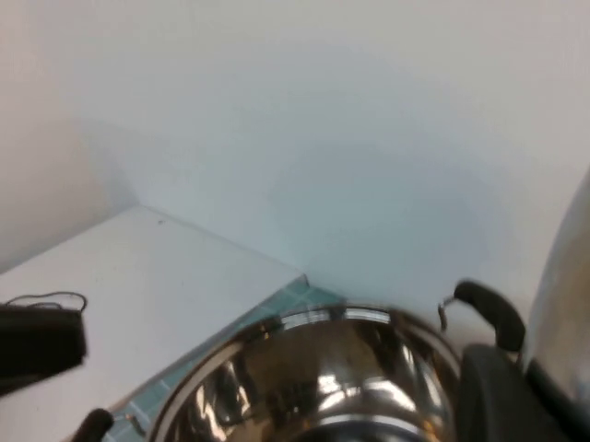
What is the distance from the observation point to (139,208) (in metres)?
1.064

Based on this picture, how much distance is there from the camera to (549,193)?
0.433m

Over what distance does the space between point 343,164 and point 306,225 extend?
0.131 metres

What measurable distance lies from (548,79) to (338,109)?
0.672ft

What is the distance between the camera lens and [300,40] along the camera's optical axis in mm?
531

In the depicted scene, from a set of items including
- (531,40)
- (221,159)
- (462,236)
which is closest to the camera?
(531,40)

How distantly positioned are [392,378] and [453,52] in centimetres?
26.9

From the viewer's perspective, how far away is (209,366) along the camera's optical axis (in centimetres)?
47.0

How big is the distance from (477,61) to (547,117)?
0.065 meters

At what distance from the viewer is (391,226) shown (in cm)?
58.5

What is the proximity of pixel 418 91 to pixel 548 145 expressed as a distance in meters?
0.113

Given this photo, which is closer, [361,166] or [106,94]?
[361,166]

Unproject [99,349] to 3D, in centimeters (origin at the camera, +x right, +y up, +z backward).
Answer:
(-24.4, -14.7, -70.8)

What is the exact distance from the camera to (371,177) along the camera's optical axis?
1.852 feet

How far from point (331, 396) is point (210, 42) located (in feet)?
1.320

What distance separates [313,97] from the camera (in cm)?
56.0

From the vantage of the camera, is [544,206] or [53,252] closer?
[544,206]

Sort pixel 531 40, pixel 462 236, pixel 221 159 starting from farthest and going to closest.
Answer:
pixel 221 159 → pixel 462 236 → pixel 531 40

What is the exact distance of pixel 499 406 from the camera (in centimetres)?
8.8

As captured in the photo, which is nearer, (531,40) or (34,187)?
(531,40)

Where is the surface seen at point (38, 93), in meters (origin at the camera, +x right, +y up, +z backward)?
(-0.447, 0.245, -0.988)

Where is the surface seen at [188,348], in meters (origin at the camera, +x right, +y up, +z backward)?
(-0.124, -0.137, -0.662)

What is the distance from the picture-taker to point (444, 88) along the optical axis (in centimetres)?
44.8
